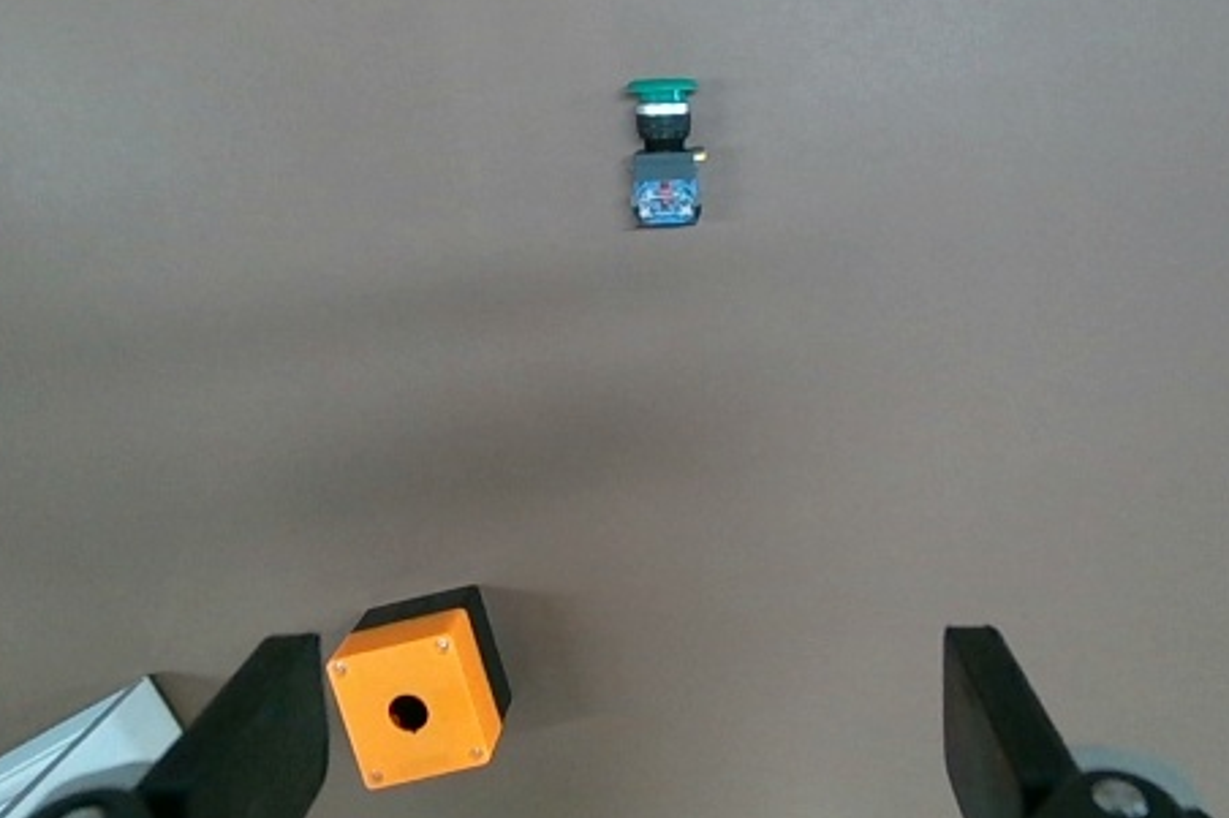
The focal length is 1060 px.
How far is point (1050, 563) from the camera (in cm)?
61.1
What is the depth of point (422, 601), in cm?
62.3
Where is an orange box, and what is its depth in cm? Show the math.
Pixel: (417, 675)
Endpoints: (395, 605), (445, 772)
Size in the image = √((445 − 395)² + (772 − 605)²) = 174 px
Real size ≈ 9.7 cm
Depth = focal length × real size / size in the image = 1060 × 9.7 / 174 = 59.1 cm
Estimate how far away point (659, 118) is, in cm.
55.8
